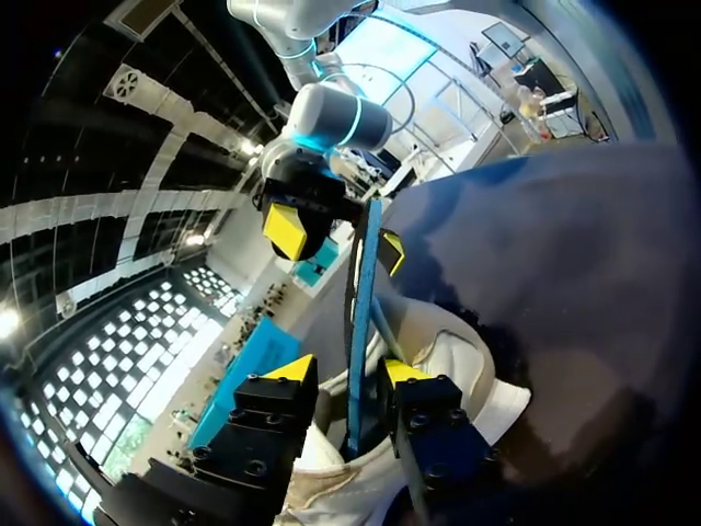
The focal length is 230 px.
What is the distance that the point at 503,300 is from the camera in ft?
0.573

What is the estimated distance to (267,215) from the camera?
176mm

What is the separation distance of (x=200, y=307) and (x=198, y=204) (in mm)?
3366

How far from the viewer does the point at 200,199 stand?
19.070 ft

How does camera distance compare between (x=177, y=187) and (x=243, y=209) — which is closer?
(x=177, y=187)

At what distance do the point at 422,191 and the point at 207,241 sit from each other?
823.3cm

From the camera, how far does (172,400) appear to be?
4.179m

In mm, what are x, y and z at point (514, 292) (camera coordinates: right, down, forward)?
(148, 21, 168)

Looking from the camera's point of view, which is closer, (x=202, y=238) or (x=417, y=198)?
(x=417, y=198)

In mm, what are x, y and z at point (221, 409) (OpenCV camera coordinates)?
(-228, 253, 315)

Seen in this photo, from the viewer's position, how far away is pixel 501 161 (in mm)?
317

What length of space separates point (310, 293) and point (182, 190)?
573.3 cm

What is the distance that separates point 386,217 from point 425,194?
233mm

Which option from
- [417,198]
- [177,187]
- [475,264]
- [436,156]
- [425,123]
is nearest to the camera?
[475,264]

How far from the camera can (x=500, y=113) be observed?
215.0cm

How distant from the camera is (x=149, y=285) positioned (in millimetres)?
5525

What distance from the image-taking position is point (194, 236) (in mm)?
6670
